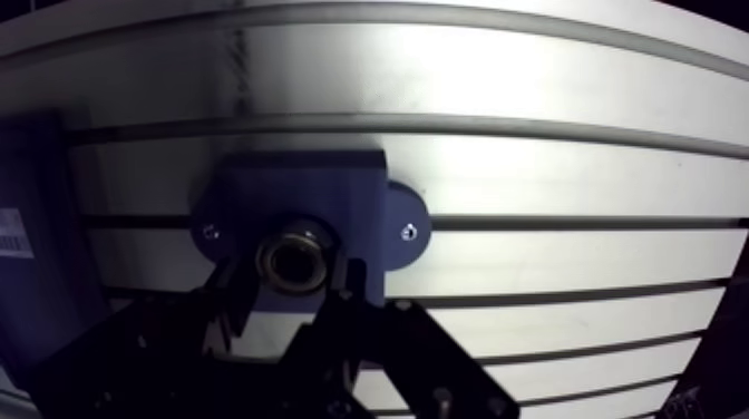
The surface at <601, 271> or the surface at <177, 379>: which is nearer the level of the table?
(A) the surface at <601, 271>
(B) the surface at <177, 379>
A
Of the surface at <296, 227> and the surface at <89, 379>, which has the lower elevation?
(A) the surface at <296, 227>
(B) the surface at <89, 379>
A
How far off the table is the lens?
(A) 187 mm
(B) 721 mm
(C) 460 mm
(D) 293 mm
A
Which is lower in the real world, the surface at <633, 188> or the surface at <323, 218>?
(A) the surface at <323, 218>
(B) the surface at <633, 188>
B
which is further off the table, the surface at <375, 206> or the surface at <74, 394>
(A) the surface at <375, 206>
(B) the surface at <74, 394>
B
